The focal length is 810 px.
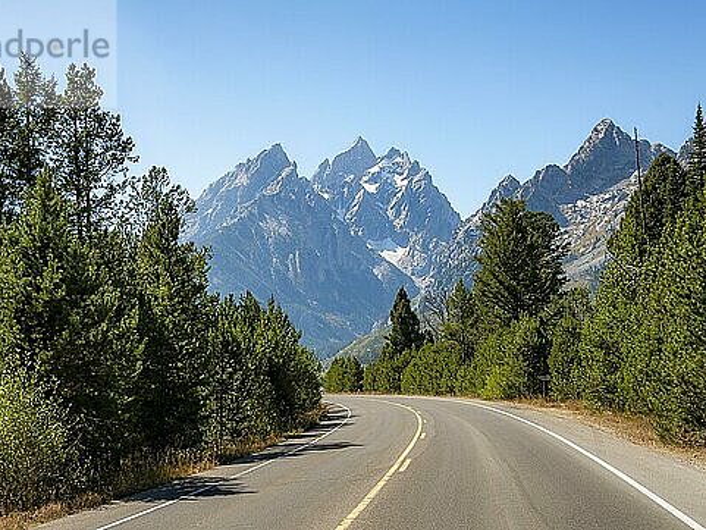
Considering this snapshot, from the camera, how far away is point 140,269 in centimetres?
2613

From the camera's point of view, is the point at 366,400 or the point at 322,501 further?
the point at 366,400

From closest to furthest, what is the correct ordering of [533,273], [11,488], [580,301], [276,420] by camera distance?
1. [11,488]
2. [276,420]
3. [580,301]
4. [533,273]

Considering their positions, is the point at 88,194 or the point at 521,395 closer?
the point at 88,194

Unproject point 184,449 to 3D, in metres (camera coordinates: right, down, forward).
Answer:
(-5.17, 5.66, 24.84)

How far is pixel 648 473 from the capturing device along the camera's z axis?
16.5 m

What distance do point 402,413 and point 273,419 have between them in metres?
12.8

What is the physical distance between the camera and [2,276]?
57.1ft

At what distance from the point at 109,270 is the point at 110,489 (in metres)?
6.46

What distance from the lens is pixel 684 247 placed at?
21.7m

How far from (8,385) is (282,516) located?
260 inches

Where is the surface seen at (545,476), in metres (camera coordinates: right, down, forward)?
(3.82, 4.21, 16.30)

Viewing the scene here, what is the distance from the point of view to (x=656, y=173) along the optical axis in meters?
52.4

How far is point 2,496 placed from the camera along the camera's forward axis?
15.4 metres

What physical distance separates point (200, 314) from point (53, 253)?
8795 millimetres

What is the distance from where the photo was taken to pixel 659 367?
2301 centimetres

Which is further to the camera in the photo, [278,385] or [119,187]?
[278,385]

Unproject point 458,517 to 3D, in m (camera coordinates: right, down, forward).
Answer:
(1.51, 3.62, 11.71)

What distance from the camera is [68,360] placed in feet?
59.5

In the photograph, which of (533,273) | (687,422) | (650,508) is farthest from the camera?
(533,273)

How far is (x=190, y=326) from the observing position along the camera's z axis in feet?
83.9

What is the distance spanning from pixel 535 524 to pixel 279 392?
27.9 meters

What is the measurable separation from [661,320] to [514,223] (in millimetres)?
39757
